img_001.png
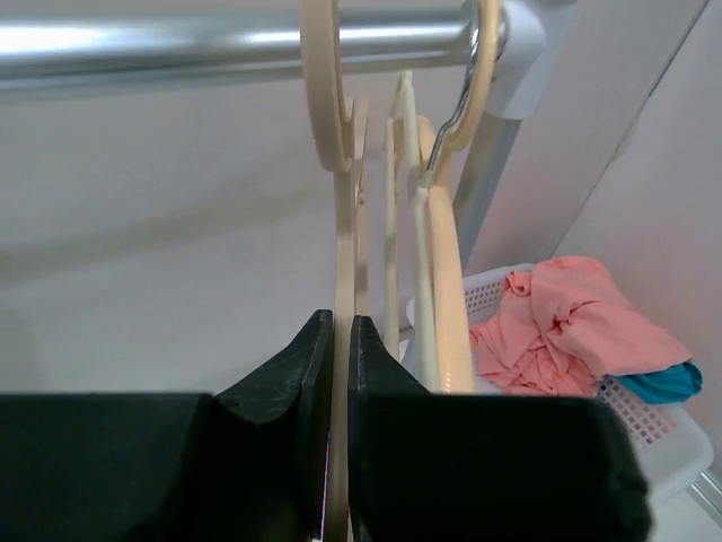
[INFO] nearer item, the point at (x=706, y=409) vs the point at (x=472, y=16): The point at (x=472, y=16)
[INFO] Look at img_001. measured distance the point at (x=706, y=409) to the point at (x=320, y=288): 587 mm
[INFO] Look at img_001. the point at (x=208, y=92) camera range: 320 mm
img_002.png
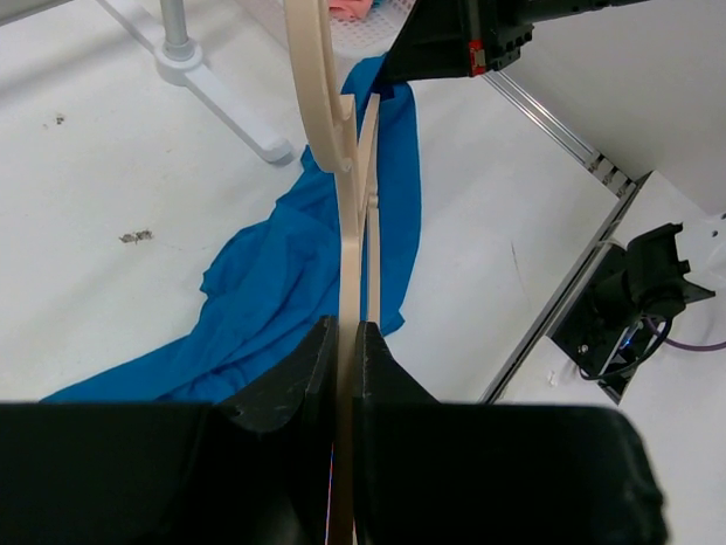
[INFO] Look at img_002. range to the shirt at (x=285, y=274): 416 mm
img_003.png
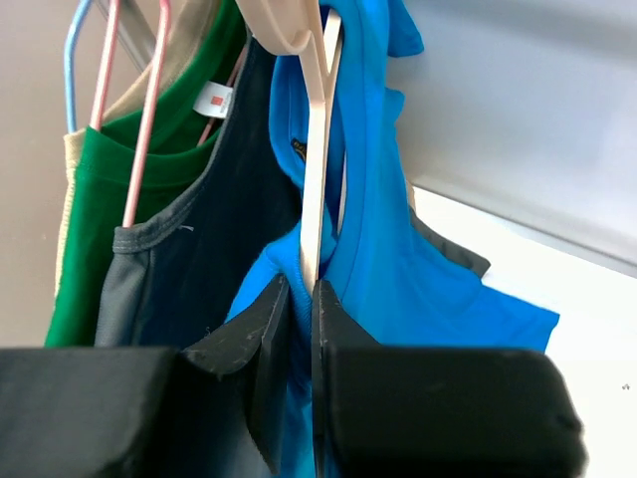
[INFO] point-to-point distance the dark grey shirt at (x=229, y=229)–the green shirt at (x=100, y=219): 85 mm
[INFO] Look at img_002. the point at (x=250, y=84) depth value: 601 mm
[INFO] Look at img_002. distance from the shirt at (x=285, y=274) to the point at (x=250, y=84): 319 mm
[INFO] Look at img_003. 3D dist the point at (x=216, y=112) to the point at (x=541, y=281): 497 mm
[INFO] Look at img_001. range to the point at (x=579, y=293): 585 mm
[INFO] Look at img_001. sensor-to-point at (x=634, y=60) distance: 536 mm
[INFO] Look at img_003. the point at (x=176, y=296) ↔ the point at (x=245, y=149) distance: 105 mm
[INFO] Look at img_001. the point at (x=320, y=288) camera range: 562 mm
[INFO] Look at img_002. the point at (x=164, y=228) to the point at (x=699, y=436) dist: 688 mm
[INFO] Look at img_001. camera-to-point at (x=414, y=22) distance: 150 mm
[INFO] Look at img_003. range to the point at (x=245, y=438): 67 mm
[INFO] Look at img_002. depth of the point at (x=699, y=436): 564 mm
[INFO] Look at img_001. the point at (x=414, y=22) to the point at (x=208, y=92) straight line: 219 mm
